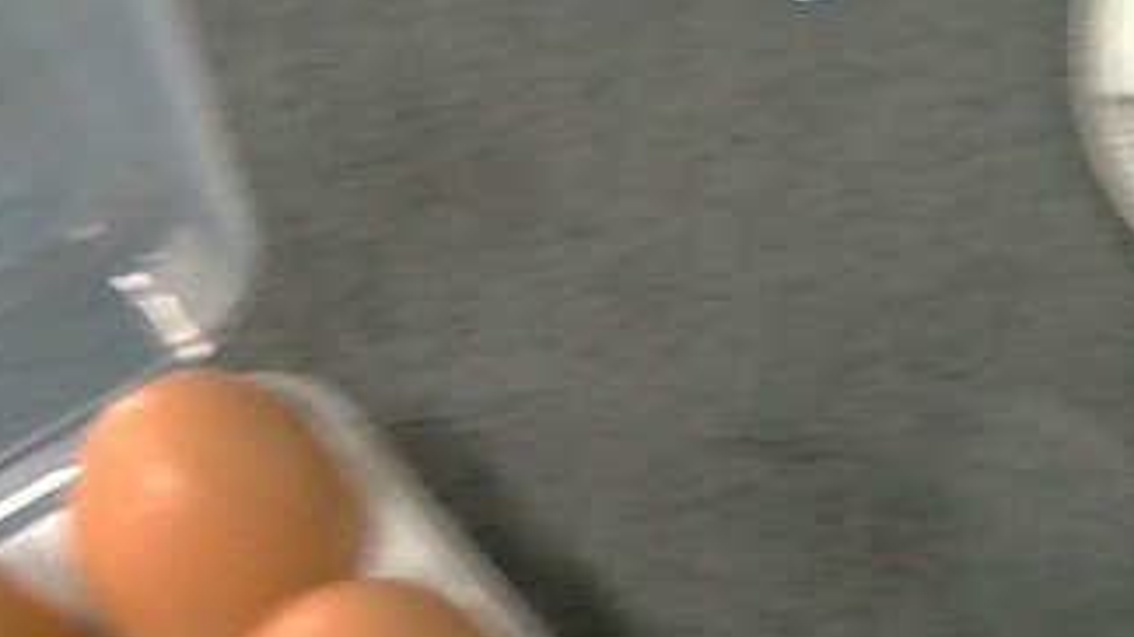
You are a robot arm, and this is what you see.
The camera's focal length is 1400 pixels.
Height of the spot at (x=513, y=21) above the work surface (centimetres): 0
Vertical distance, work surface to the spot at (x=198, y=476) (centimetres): 6
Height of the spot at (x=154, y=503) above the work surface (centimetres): 5
